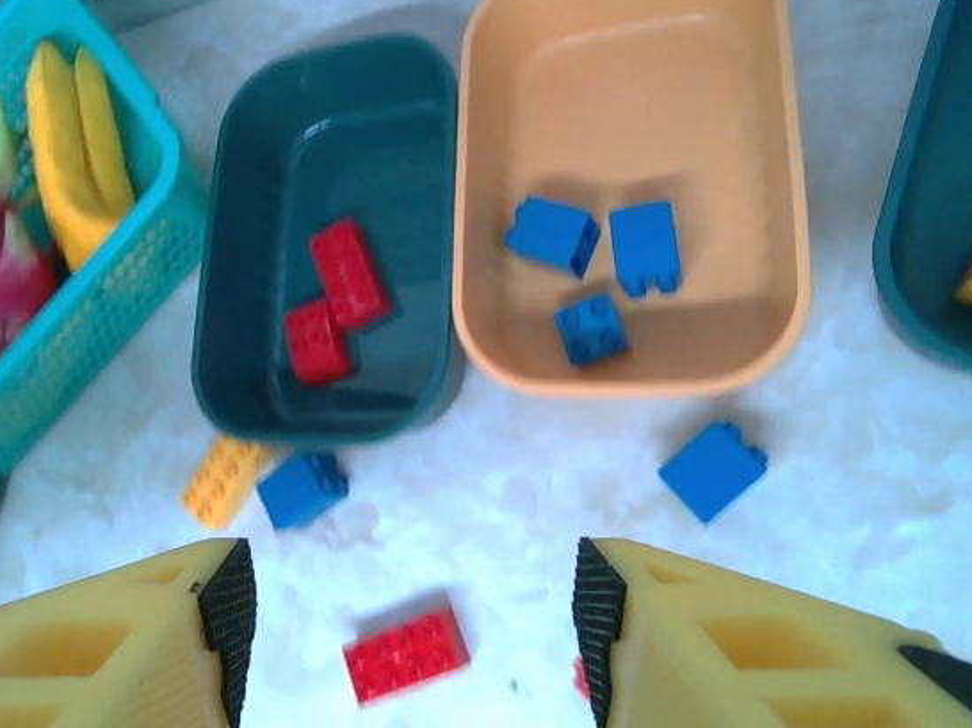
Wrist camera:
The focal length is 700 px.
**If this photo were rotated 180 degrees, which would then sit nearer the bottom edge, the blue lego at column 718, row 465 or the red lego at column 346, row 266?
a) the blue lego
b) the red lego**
b)

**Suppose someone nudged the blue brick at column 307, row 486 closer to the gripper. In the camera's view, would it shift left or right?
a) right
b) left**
a)

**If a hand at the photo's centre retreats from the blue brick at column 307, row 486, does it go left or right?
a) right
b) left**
a)

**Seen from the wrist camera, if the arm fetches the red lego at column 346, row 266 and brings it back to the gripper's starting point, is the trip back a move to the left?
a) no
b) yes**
a)

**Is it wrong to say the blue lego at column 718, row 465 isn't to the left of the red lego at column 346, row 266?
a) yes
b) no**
b)

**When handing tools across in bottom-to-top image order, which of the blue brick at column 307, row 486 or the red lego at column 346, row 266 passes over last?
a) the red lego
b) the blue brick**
a)

